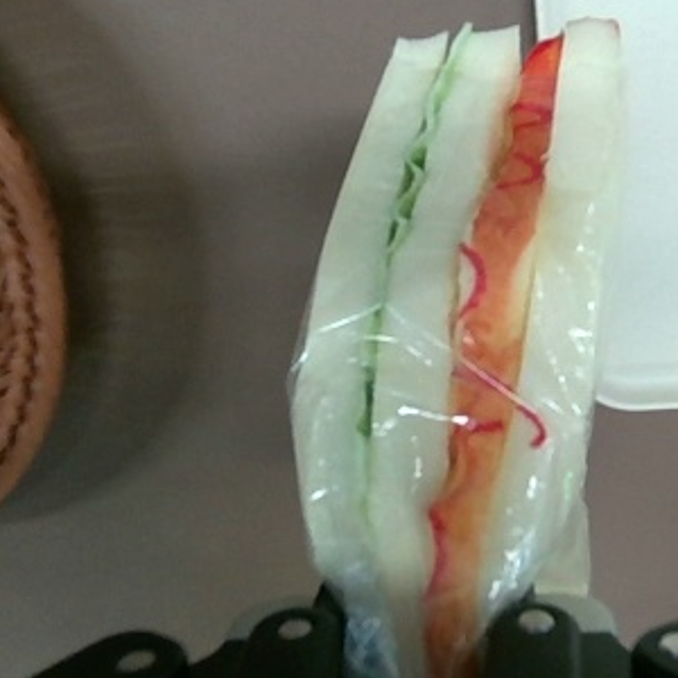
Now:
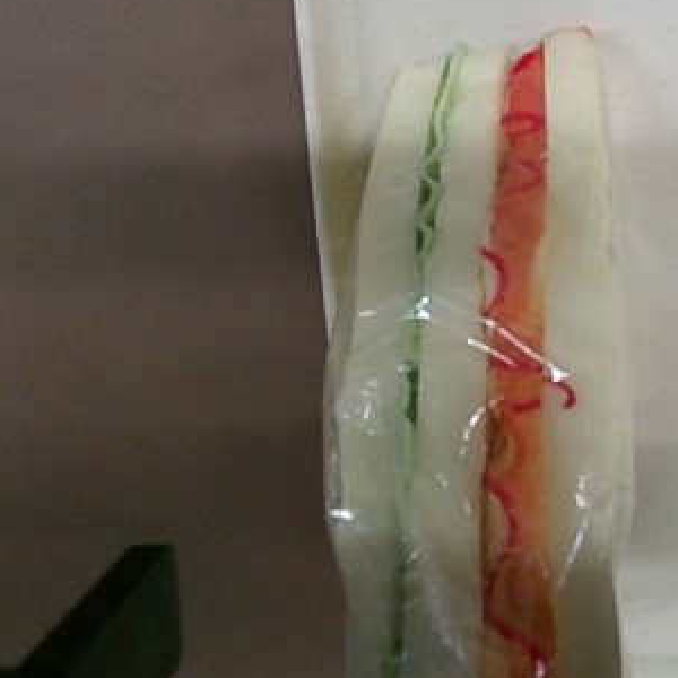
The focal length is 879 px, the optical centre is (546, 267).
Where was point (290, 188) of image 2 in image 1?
hidden
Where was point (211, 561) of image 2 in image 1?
hidden
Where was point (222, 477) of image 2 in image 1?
hidden
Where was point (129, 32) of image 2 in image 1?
out of view
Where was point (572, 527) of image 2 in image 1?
moved
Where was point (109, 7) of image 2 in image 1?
out of view
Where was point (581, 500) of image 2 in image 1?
moved
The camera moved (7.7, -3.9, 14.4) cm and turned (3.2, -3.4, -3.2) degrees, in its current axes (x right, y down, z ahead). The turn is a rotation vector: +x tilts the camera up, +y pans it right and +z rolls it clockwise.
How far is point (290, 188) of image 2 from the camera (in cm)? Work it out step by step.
Same point in image 1: hidden, so can't triangulate
Estimated depth ≈ 22.1 cm
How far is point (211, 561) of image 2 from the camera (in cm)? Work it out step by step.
Same point in image 1: hidden, so can't triangulate
Estimated depth ≈ 25.5 cm
